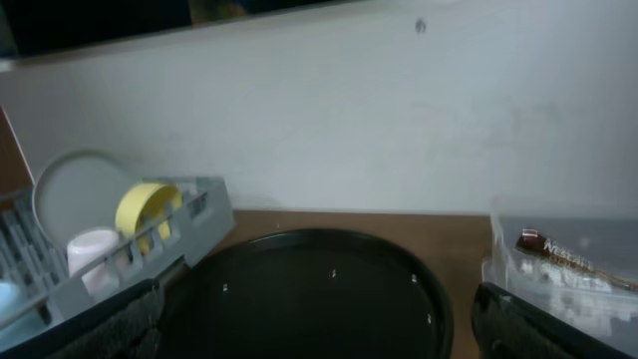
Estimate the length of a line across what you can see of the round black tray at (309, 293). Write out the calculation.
True size ≈ 35.4 cm
Opposite edges: (170, 293), (446, 294)
Size in the image = √((446 − 170)² + (294 − 293)²) = 276 px
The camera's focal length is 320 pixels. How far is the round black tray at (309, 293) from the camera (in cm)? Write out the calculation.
Distance = focal length × true size ÷ size in the image = 320 × 35.4 ÷ 276 = 41.0 cm
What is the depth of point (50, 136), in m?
0.829
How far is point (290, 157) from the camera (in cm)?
66.6
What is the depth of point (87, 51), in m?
0.719
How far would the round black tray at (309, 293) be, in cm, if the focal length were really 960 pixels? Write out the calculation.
Distance = focal length × true size ÷ size in the image = 960 × 35.4 ÷ 276 = 123.1 cm
